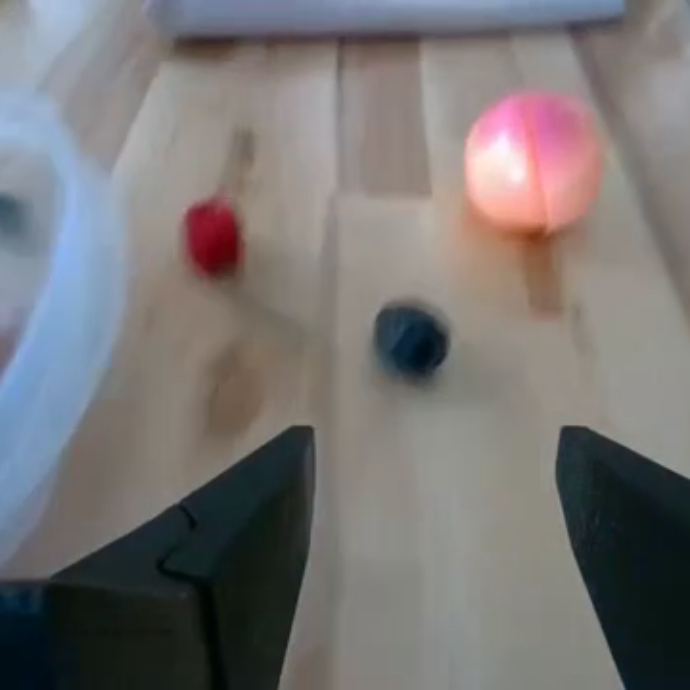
The physical width of the red cherry near (209,221) comes out to 1.8 centimetres.
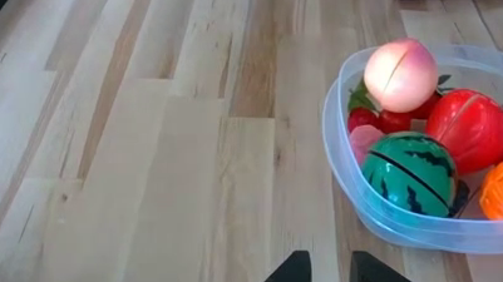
The physical width of the red tomato near (468,124) comes out to 5.6 centimetres.
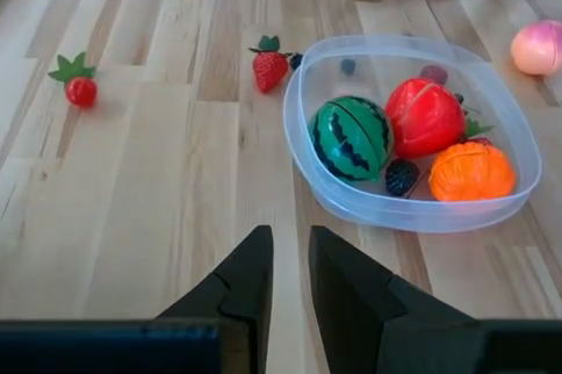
The physical width of the toy watermelon comes out to 5.3 centimetres.
